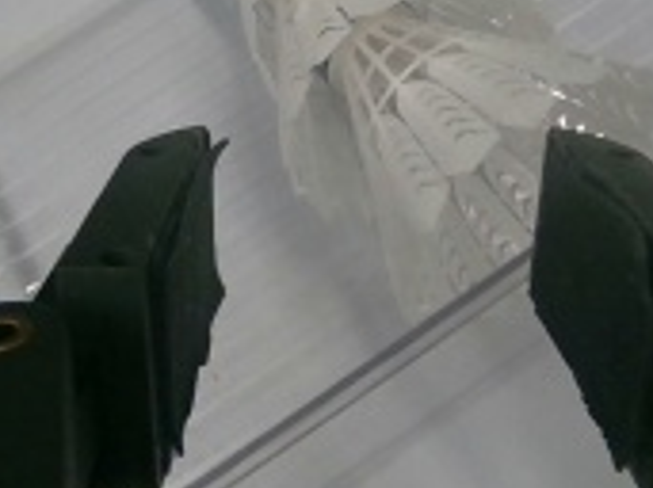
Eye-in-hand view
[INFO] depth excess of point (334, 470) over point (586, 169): 0.09 metres
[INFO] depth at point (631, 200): 0.09 metres
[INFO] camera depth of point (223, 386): 0.20 metres
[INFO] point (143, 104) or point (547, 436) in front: Point (547, 436)
